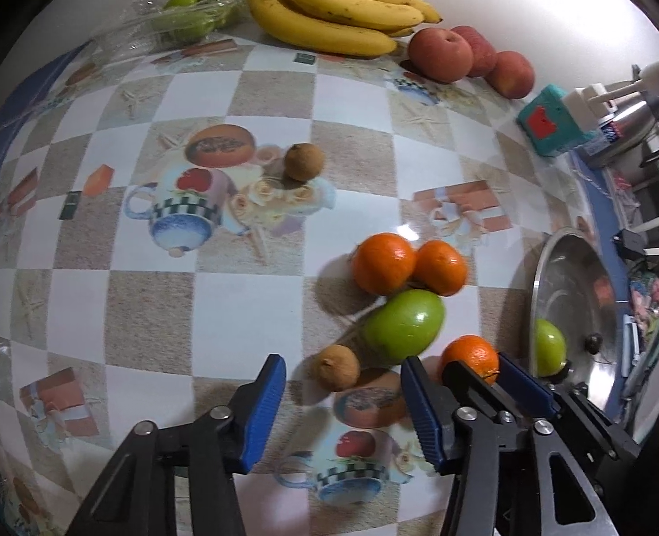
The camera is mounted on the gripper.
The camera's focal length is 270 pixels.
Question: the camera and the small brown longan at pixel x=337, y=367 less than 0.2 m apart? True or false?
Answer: True

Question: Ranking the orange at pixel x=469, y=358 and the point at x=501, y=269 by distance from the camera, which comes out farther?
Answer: The point at x=501, y=269

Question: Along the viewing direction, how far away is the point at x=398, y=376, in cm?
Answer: Approx. 16.1 cm

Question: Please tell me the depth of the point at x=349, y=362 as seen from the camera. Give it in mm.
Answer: Approx. 136 mm

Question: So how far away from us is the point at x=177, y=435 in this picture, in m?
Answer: Approx. 0.065 m

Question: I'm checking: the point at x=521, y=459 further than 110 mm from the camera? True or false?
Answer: False

